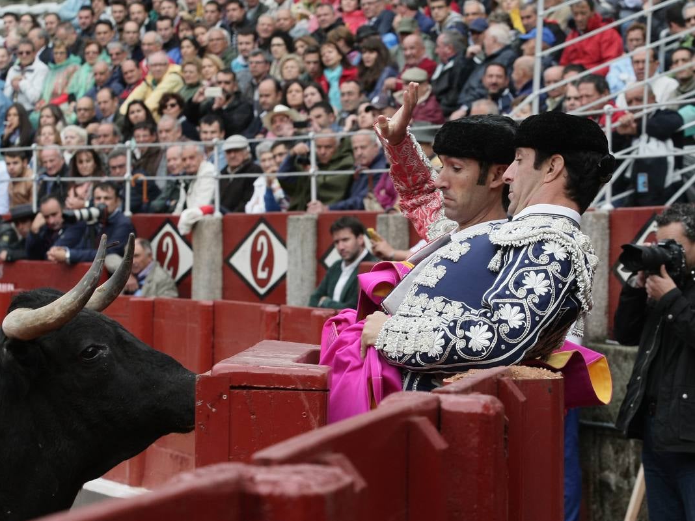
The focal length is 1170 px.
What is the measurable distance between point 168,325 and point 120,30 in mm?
7286

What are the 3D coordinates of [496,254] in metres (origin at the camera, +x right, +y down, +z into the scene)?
(0.33, -0.01, 2.58)

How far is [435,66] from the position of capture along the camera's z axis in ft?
29.8

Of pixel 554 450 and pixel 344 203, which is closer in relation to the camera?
pixel 554 450

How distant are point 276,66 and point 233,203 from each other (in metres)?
1.76

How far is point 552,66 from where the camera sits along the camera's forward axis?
8153mm

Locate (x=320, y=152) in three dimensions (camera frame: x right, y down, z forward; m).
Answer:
(-0.19, -0.76, 8.30)

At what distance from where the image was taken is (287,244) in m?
8.34

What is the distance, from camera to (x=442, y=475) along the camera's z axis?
1.84 meters

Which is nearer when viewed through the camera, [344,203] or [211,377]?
[211,377]

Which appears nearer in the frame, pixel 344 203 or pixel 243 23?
pixel 344 203

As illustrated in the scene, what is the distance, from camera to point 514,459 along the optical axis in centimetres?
236

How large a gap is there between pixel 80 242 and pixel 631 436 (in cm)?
556

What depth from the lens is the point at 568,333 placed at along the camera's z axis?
9.39 feet

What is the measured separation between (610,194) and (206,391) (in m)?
4.65

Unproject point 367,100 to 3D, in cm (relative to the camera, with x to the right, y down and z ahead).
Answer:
(15, -124, 907)

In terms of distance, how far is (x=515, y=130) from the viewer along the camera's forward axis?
286 cm

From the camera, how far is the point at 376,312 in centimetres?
266

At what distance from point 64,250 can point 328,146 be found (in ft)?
7.43

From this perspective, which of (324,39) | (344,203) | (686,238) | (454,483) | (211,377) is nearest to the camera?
(454,483)

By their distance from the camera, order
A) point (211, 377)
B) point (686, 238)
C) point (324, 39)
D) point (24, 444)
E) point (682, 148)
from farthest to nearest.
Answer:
1. point (324, 39)
2. point (682, 148)
3. point (686, 238)
4. point (24, 444)
5. point (211, 377)

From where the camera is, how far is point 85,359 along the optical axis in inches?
125

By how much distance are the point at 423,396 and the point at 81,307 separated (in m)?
1.36
